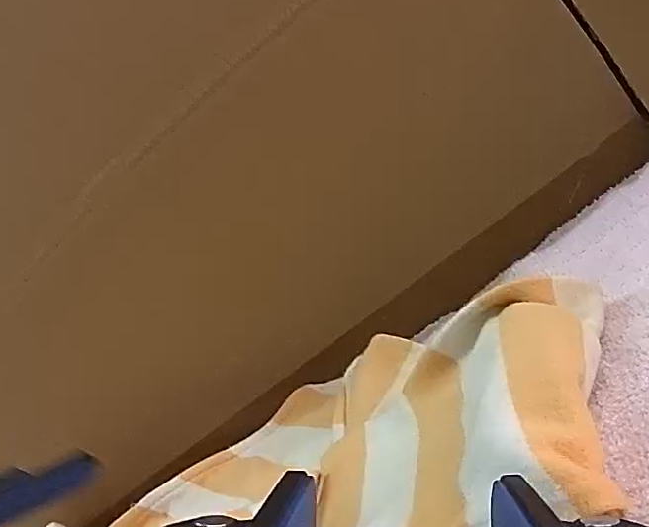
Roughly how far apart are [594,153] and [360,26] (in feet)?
0.423

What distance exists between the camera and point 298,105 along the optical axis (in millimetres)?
343

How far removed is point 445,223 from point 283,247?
0.084m

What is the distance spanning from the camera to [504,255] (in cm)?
36.6

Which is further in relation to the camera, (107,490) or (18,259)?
(107,490)

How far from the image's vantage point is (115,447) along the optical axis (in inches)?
17.66

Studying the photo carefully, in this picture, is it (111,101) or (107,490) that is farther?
(107,490)

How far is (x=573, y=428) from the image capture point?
16.7 cm

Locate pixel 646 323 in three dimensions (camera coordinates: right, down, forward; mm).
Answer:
(97, 18, 205)

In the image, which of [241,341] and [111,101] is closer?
[111,101]

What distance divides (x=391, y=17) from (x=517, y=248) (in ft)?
0.437

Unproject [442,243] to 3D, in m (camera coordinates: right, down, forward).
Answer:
(0.060, -0.010, 0.368)

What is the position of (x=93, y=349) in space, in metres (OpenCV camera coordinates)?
(-0.138, 0.049, 0.416)

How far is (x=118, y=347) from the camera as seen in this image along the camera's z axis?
0.414 metres

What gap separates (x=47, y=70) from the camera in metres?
0.347

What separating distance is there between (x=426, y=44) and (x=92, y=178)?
183 mm

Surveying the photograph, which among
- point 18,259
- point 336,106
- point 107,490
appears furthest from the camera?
point 107,490

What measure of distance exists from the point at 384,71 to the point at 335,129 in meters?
0.036

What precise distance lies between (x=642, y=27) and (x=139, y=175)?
25.8 centimetres

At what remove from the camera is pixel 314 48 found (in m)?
0.330

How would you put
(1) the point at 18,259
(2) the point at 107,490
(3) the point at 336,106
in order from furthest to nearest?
(2) the point at 107,490
(1) the point at 18,259
(3) the point at 336,106

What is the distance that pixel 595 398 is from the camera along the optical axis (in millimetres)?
195

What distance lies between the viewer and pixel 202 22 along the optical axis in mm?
329
